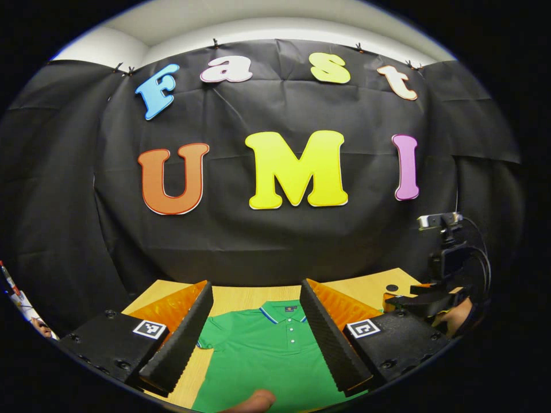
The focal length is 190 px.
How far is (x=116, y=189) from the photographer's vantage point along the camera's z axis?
1.708ft

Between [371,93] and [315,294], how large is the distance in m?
0.88

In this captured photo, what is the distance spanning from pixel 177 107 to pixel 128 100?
1.009ft

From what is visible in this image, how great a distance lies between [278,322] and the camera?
0.42 meters

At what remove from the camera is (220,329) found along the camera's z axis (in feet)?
1.26

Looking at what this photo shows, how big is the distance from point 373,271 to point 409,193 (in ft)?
1.25

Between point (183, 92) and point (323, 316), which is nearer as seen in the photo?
point (323, 316)

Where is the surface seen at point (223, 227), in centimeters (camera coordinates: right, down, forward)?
(-17.2, 8.1, 59.2)

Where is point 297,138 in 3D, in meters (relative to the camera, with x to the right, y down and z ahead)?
(0.076, -0.260, 0.576)

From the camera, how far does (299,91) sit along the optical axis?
56.7cm

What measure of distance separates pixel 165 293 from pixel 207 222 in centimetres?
35.1

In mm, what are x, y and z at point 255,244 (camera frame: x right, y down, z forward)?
(-66, 144, 600)

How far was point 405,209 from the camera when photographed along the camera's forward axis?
591 mm

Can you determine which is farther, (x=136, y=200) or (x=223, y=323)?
(x=136, y=200)

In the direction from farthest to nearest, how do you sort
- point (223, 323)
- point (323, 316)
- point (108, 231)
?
point (108, 231) → point (223, 323) → point (323, 316)

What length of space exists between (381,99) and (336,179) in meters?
0.51

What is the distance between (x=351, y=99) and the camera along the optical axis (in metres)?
0.57

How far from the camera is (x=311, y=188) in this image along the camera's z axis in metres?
0.59

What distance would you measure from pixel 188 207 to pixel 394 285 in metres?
0.82

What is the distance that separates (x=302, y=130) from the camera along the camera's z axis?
1.882 ft

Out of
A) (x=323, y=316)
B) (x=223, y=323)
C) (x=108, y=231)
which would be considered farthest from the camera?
(x=108, y=231)

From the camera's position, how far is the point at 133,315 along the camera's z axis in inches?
2.55

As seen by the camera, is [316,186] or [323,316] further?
[316,186]
